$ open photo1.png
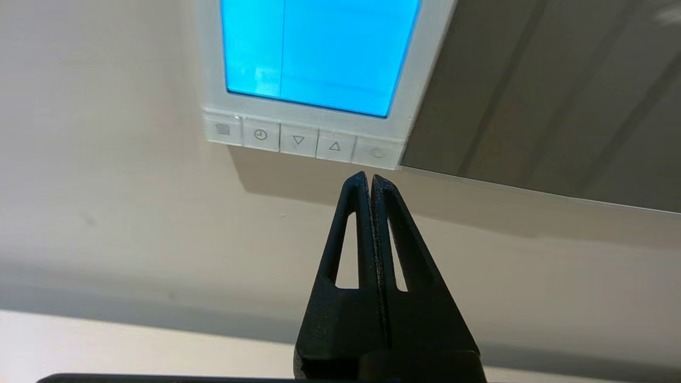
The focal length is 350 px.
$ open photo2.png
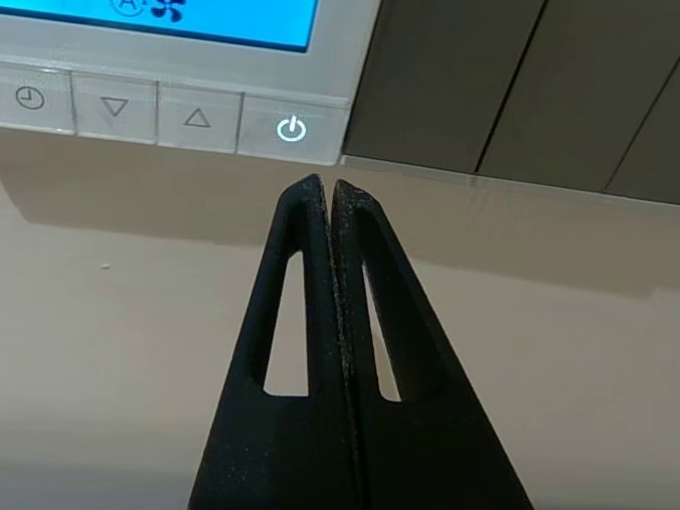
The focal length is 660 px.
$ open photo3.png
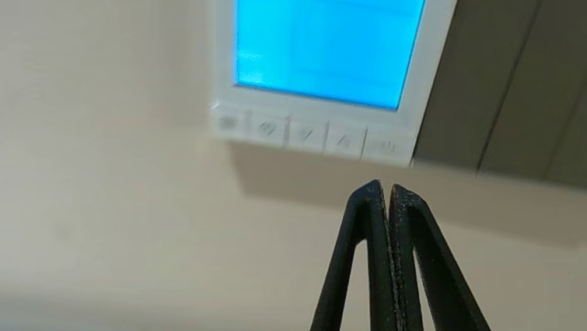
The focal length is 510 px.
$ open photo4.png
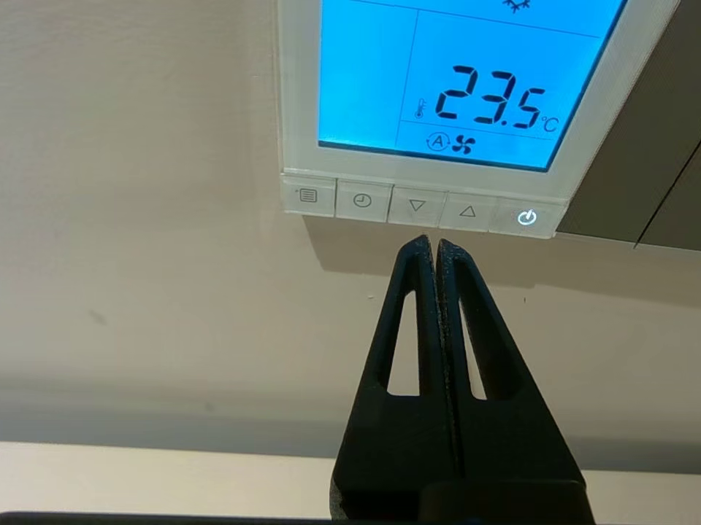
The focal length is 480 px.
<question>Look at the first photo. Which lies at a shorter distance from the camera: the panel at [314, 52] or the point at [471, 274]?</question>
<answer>The panel at [314, 52].</answer>
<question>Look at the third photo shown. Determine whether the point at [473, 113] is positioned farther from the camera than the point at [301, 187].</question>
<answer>No.</answer>
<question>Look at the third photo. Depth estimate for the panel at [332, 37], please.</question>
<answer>~19.2 cm.</answer>
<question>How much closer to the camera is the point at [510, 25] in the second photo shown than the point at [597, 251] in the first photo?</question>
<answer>9.5 cm.</answer>
